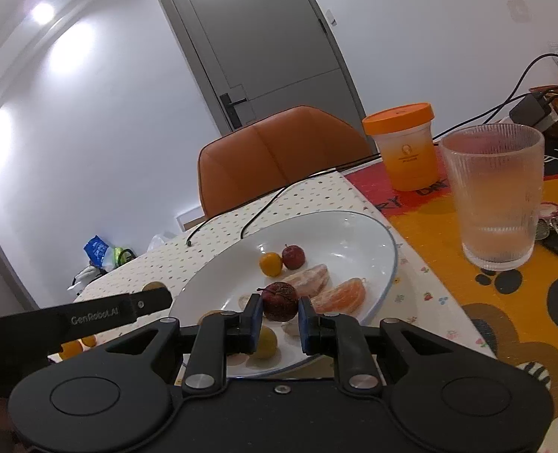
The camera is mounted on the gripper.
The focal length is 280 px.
[INFO] closest between the wrinkled dark red fruit at (x=280, y=300) and the spot at pixel (x=327, y=101): The wrinkled dark red fruit at (x=280, y=300).
[INFO] which farther the spot at pixel (x=281, y=250) vs the spot at pixel (x=215, y=112): The spot at pixel (x=215, y=112).
[INFO] lens-to-spot at pixel (x=174, y=71) distance: 145 centimetres.
[INFO] sensor-to-spot at pixel (x=394, y=206) distance: 33 centimetres.
[INFO] distance from camera to the spot at pixel (x=80, y=88): 141 centimetres.
[INFO] the spot at pixel (x=215, y=112)–the wrinkled dark red fruit at (x=280, y=300) distance: 165 centimetres.
[INFO] camera-to-spot at pixel (x=399, y=225) distance: 29 centimetres.
